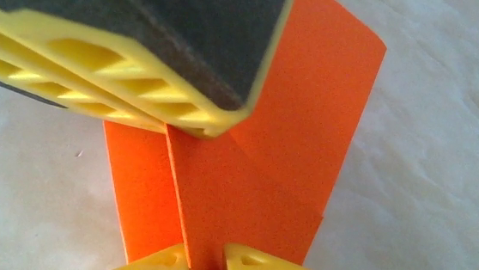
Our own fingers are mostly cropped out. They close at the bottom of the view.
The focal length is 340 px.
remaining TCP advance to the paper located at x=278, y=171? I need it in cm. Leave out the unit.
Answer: 3.7
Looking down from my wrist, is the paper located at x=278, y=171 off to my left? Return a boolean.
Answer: False
